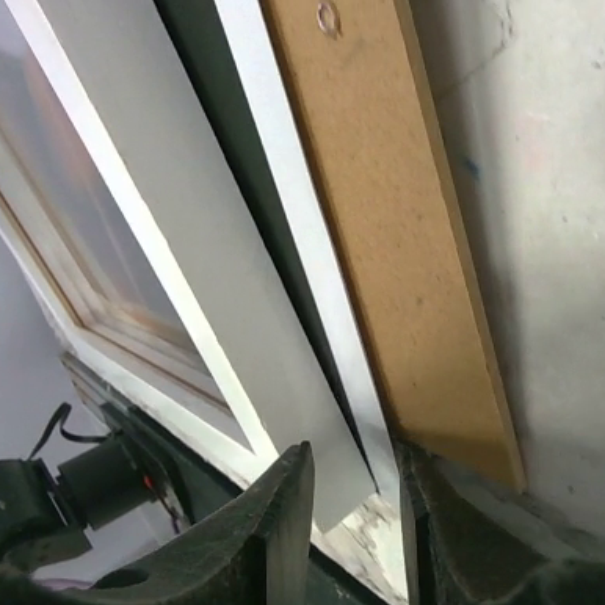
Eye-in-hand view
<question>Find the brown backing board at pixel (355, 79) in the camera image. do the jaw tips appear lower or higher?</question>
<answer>lower</answer>
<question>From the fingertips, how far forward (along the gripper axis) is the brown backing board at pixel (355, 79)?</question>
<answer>0.8 cm</answer>
